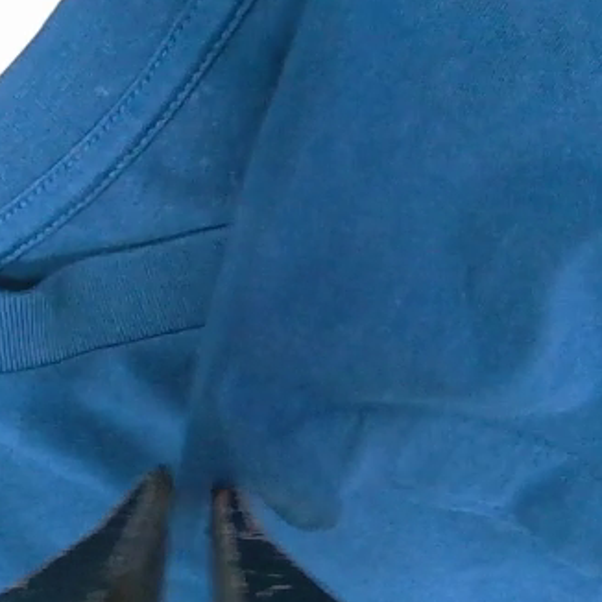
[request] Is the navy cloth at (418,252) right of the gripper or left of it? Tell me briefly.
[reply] Right, judging by the image.
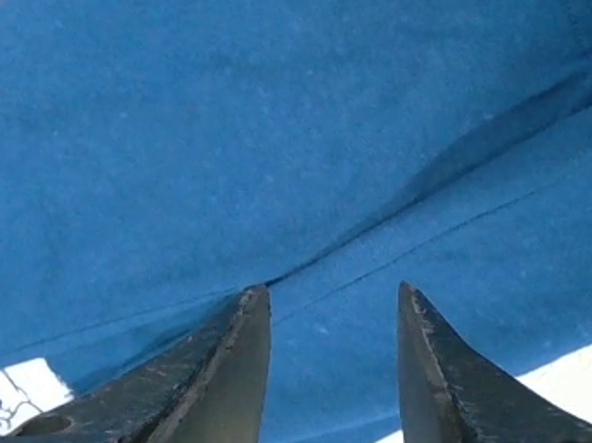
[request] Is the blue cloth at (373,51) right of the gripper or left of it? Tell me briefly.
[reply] Right, judging by the image.
